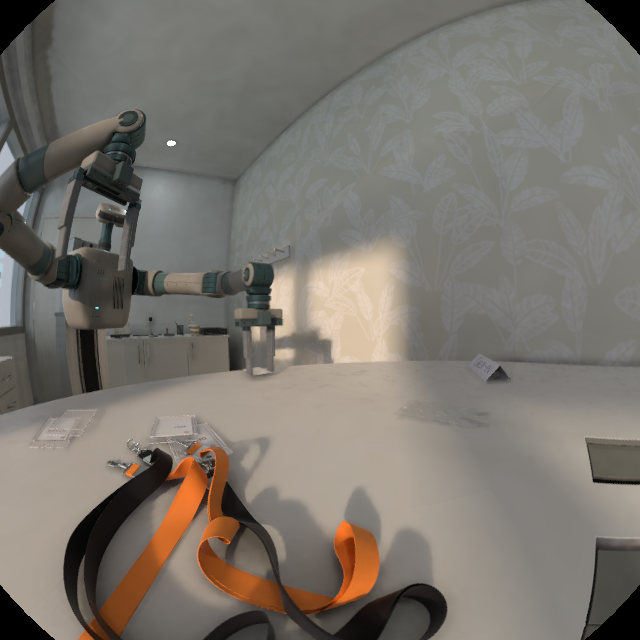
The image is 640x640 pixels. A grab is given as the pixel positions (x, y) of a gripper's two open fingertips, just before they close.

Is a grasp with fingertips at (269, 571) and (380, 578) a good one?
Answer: No

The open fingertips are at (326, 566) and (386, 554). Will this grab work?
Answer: Yes

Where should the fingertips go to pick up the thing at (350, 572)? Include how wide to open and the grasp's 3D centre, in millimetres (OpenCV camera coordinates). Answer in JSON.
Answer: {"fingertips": [[316, 568], [394, 565]], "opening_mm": 49, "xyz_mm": [22, 154, 99]}

